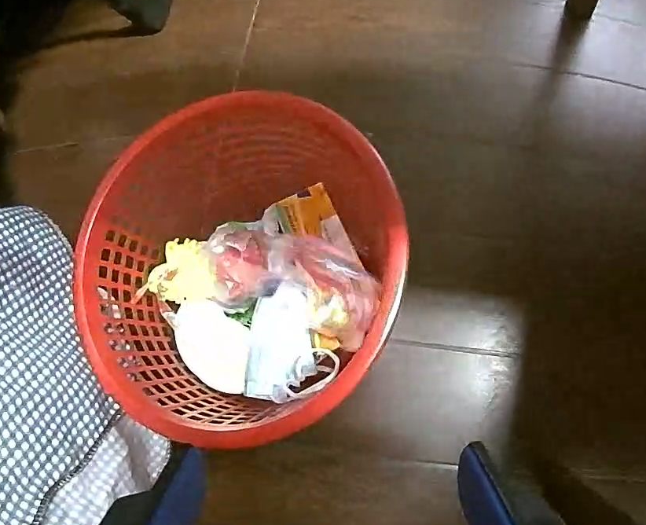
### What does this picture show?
It shows a red plastic basket with a face mask, plastic wrapping and other discarded-looking items inside, seen from above on a brown floor.

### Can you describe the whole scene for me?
A round red plastic basket with slotted sides stands on a dark brown tiled floor, holding what looks like rubbish, including a pale blue face mask, a yellow frilly net, clear plastic wrapping and an orange packet. Blue and white checked fabric lies to the left of it. Two dark blue tips, likely the gripper's, poke in at the bottom edge, and light shines on the floor to the right.

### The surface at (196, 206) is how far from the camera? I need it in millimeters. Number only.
358

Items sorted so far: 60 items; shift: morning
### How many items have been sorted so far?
60 items have been sorted so far.

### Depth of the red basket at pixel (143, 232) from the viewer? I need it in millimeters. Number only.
330

